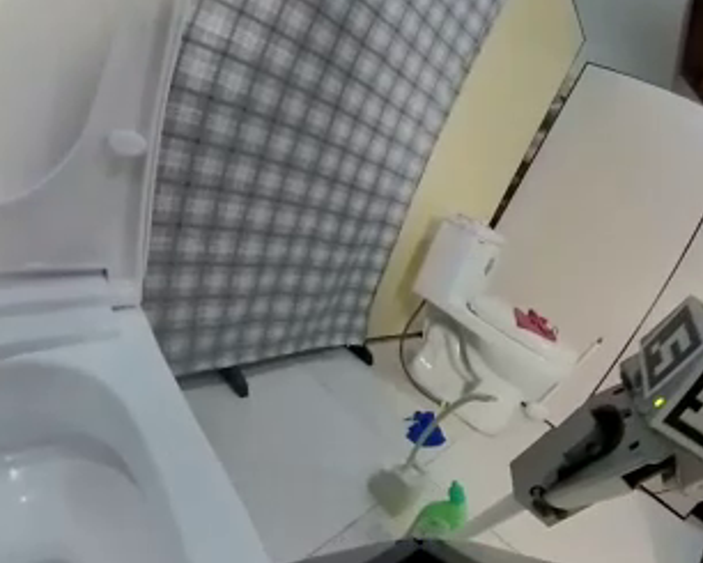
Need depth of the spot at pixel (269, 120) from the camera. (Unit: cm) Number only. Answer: 71.5
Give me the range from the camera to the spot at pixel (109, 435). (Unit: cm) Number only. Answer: 28.4
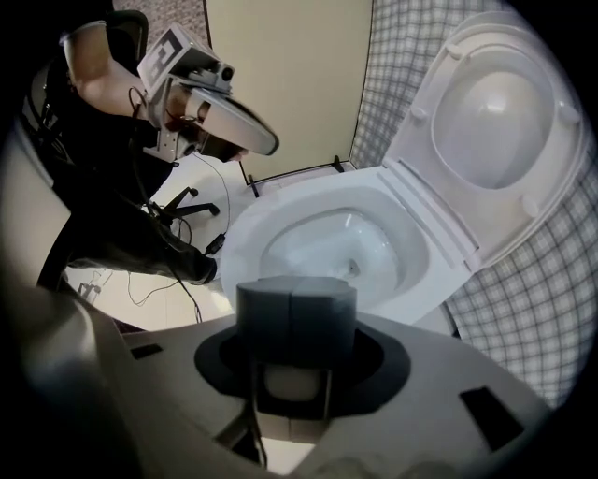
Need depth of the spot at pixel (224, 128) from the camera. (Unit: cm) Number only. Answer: 10.6
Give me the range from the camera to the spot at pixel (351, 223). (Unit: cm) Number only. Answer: 43.5
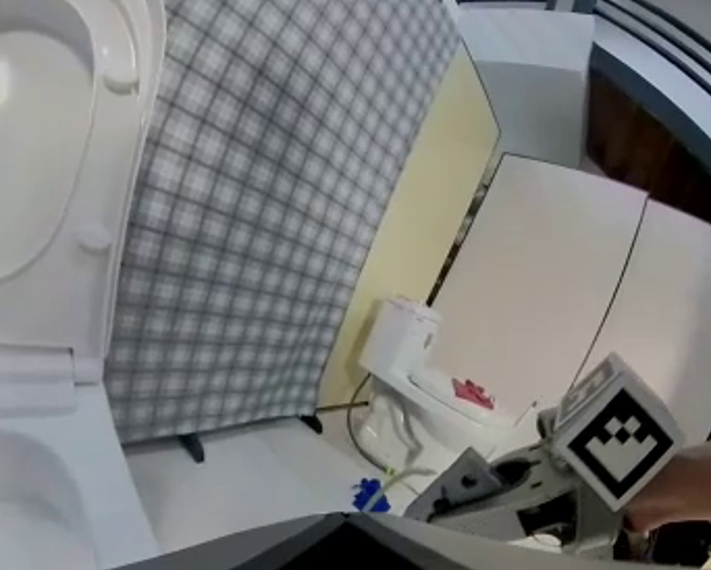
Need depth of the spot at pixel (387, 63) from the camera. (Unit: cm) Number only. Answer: 92.4
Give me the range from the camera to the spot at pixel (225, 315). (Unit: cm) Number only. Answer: 78.1
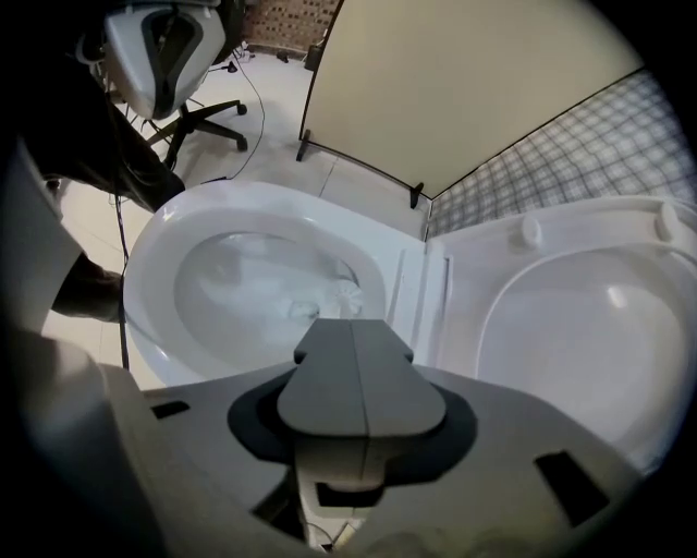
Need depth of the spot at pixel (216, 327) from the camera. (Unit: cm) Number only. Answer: 26.9
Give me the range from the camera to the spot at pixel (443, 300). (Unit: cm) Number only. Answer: 24.3
